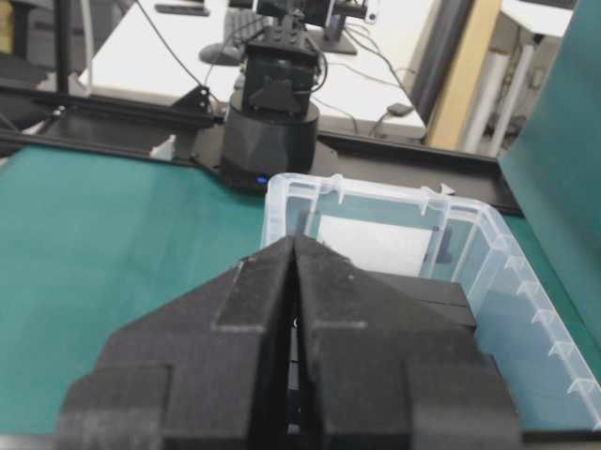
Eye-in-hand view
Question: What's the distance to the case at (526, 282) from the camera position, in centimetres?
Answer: Close to 43.1 cm.

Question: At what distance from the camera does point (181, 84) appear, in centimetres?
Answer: It's about 113.4 cm away.

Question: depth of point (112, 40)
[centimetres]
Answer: It's 130.0 cm away.

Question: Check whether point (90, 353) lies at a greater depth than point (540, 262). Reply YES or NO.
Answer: NO

